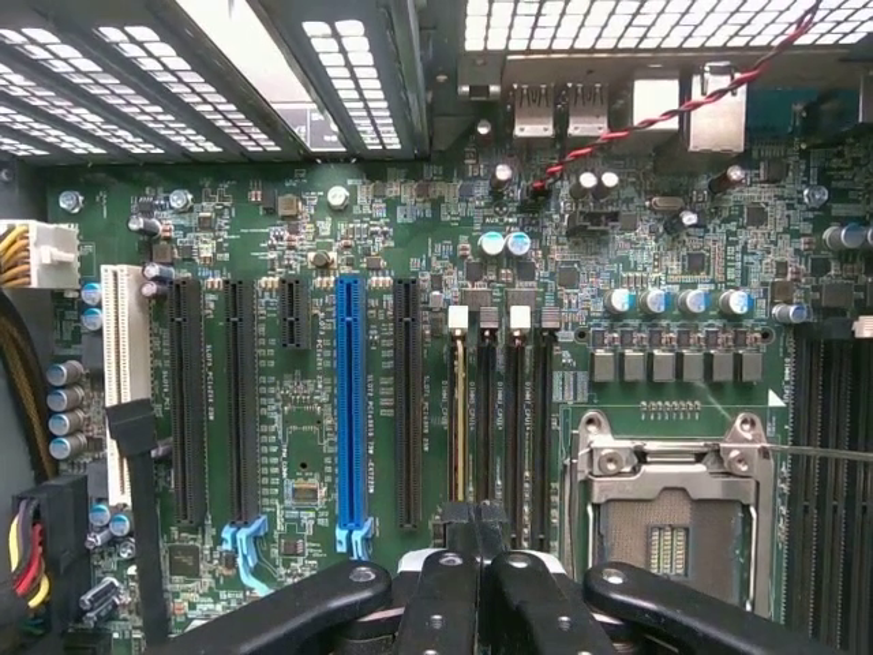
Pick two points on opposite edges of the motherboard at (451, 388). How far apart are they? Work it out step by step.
Physical size: about 27.0 cm
Opposite edges: (57, 408), (796, 372)
Size in the image = sqrt((796 - 57)^2 + (408 - 372)^2) = 740 px
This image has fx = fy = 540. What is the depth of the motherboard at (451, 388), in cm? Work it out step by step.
Distance from the camera = focal length * physical size / size in the image = 540 * 27.0 / 740 = 19.7 cm
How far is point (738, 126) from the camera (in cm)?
16.1
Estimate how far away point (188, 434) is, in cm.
19.6
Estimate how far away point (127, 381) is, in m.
0.187
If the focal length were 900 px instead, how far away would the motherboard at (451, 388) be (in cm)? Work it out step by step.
Distance from the camera = focal length * physical size / size in the image = 900 * 27.0 / 740 = 32.8 cm
